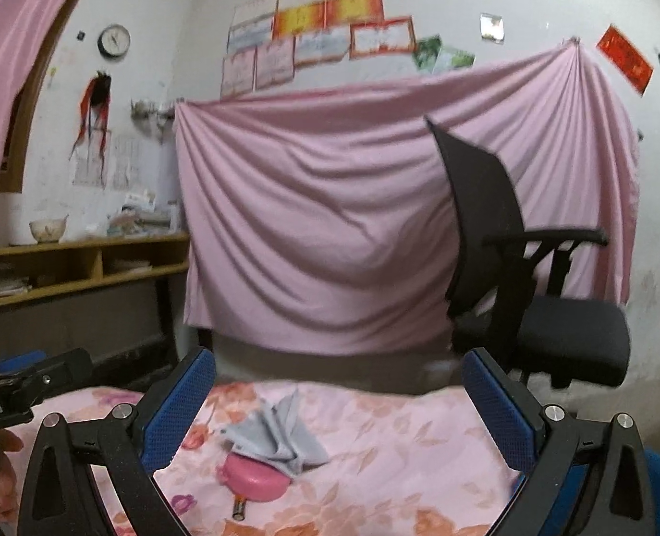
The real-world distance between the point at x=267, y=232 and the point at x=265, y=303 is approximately 27.0 centimeters.
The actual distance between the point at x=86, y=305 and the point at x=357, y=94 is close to 141.3 centimeters.
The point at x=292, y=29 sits 103.9 centimeters from the camera.
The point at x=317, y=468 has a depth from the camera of 21.9 centimeters.
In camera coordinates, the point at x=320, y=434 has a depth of 26.1 centimeters.
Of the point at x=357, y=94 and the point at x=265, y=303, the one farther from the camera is the point at x=265, y=303.
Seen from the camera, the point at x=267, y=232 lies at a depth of 108.2 centimeters.
